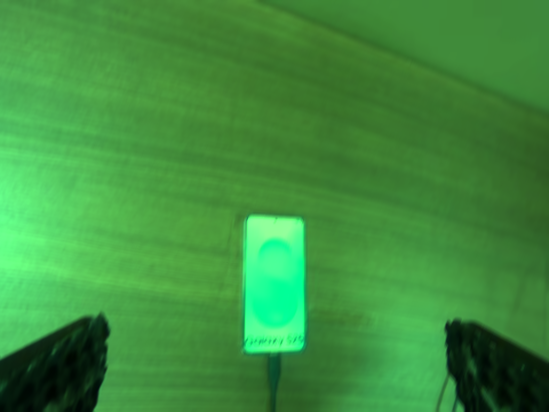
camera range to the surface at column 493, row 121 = 57.3 cm.
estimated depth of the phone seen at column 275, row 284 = 40.5 cm.
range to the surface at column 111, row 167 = 38.1 cm.
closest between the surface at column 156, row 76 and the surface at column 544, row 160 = The surface at column 156, row 76.
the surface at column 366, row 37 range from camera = 51.7 cm.
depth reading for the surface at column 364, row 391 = 41.6 cm.
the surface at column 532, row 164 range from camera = 58.3 cm.
